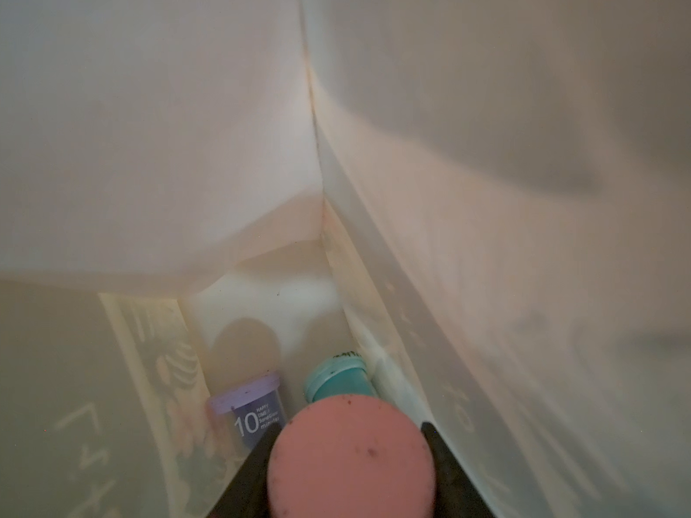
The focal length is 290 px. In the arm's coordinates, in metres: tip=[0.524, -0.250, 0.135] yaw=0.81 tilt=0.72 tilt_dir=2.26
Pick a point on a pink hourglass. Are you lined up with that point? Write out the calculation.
Pink hourglass: pixel (351, 467)
Spot straight below the gripper: (353, 432)
Offset right in the image ≈ -0.004 m
Offset up in the image ≈ -0.001 m
Image right, in the arm's axes = (cos(yaw), sin(yaw)) = (cos(0.81), sin(0.81)) = (0.689, 0.724)
Image up, in the arm's axes = (-sin(yaw), cos(yaw)) = (-0.724, 0.689)
Move = offset right × image right + offset up × image up = -0.004 × (0.689, 0.724) + (-0.001) × (-0.724, 0.689) = (-0.002, -0.004) m
Target = tip + move = (0.524, -0.250) + (-0.002, -0.004) = (0.522, -0.254) m
Distance to move = √((-0.002)² + (-0.004)²) = 0.004 m
Lined up (within 0.02 m)? 0.004 < 0.02, so yes
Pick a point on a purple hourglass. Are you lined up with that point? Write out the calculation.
Purple hourglass: pixel (253, 410)
Spot straight below the gripper: (353, 432)
Offset right in the image ≈ -0.052 m
Offset up in the image ≈ -0.009 m (measured in the arm's xy plane; from this camera angle, the point appears above the landing spot)
Image right, in the arm's axes = (cos(yaw), sin(yaw)) = (cos(0.81), sin(0.81)) = (0.689, 0.724)
Image up, in the arm's axes = (-sin(yaw), cos(yaw)) = (-0.724, 0.689)
Move = offset right × image right + offset up × image up = -0.052 × (0.689, 0.724) + (-0.009) × (-0.724, 0.689) = (-0.029, -0.044) m
Target = tip + move = (0.524, -0.250) + (-0.029, -0.044) = (0.495, -0.294) m
Distance to move = √((-0.029)² + (-0.044)²) = 0.053 m
Lined up (within 0.02 m)? 0.053 ≥ 0.02, so no
